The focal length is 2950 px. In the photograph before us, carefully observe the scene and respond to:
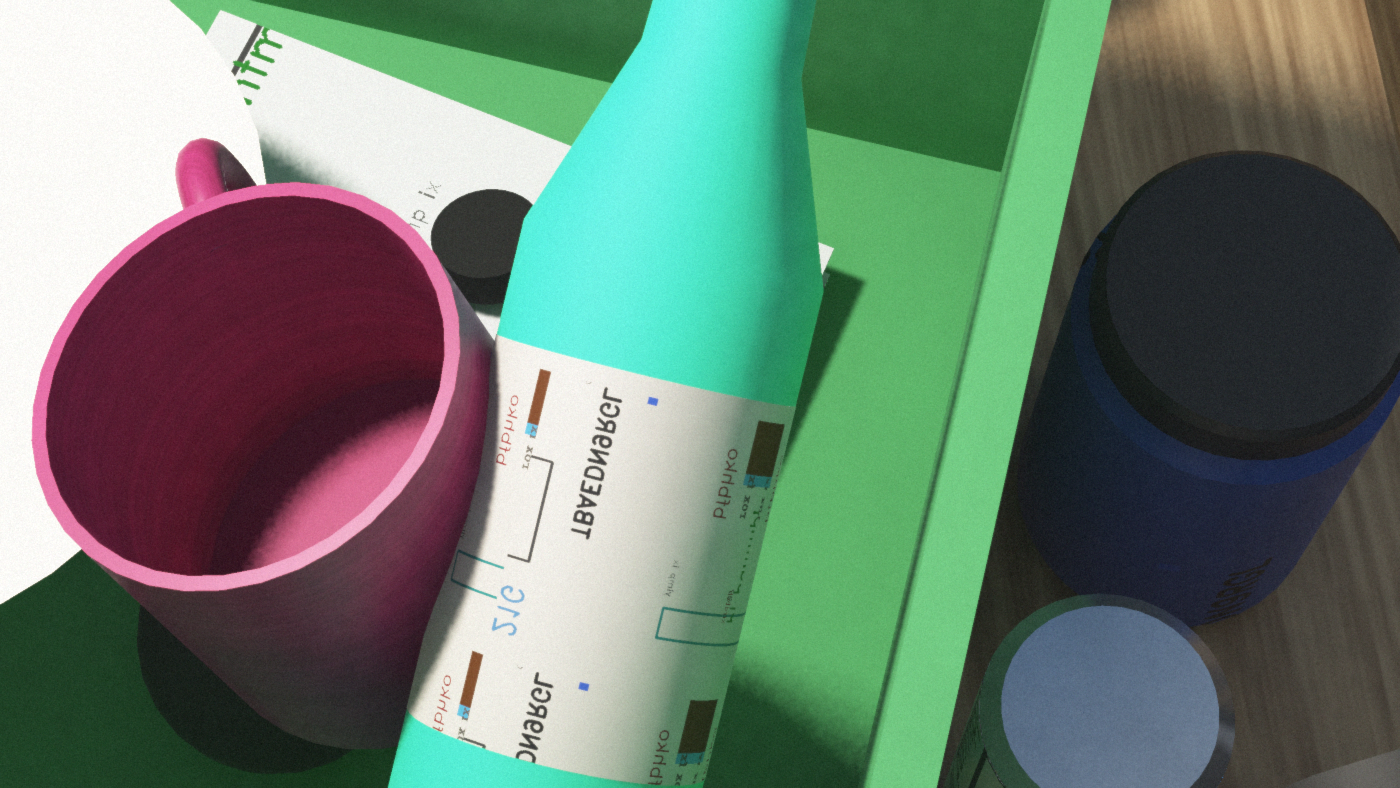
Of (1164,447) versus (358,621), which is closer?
(358,621)

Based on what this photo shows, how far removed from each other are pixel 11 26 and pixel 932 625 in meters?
0.300

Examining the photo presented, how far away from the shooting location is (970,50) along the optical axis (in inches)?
29.35

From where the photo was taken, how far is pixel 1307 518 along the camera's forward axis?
691mm

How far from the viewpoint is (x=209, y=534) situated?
0.637 m

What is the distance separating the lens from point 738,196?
1.806ft

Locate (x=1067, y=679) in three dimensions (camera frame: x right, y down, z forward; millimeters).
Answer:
(76, 59, 608)

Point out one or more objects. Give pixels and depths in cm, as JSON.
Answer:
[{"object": "jar", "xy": [1212, 384], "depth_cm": 64.2}, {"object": "cap", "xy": [480, 242], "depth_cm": 75.3}]

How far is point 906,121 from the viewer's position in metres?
0.787

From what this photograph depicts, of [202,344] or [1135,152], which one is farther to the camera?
[1135,152]

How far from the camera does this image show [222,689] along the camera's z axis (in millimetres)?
680

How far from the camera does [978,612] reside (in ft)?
2.475

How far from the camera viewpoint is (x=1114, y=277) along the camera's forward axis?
0.651 m

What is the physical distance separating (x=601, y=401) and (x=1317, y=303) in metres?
0.187

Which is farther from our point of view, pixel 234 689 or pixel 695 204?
pixel 234 689

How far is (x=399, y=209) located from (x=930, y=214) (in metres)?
0.143

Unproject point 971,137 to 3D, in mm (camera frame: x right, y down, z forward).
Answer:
(72, -68, 786)

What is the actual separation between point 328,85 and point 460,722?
279 mm
